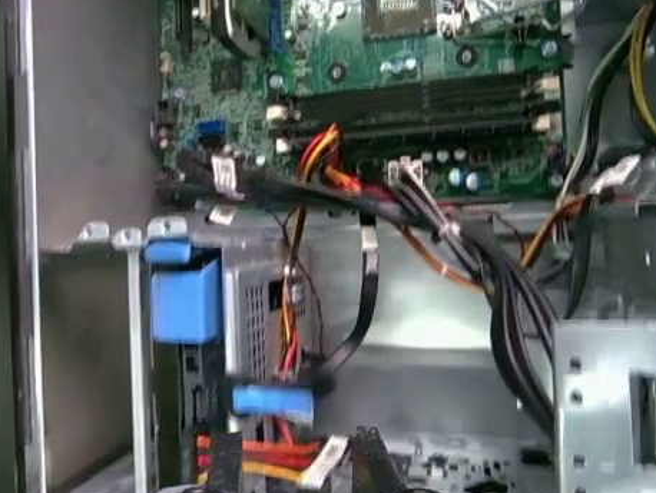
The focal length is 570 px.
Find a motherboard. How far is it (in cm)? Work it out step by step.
Position in the image: (408, 25)
Endpoints: (162, 40), (567, 40)
Size in pixels = 567 − 162 = 405 px
Real size ≈ 24.5 cm
Distance = focal length × real size ÷ size in pixels = 570 × 24.5 ÷ 405 = 34.5 cm
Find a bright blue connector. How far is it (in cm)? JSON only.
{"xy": [272, 400], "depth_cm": 17.4}
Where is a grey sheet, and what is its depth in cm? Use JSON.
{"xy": [460, 466], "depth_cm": 31.5}
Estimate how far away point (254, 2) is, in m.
0.32
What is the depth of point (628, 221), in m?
0.21
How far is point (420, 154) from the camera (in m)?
0.32
